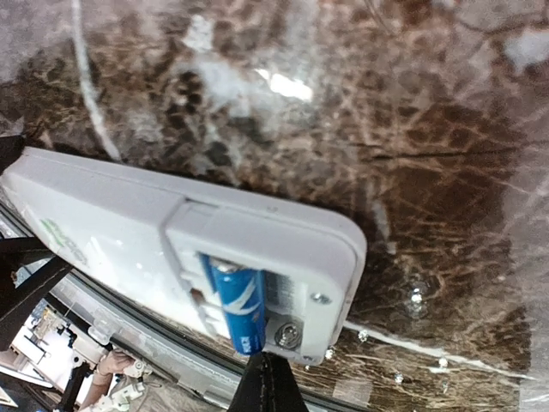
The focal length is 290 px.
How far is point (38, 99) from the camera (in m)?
0.07
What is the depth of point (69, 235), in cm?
7.8
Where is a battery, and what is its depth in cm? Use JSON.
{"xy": [238, 304], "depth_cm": 5.9}
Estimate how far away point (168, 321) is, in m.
0.17
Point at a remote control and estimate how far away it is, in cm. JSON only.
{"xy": [129, 223], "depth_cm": 5.4}
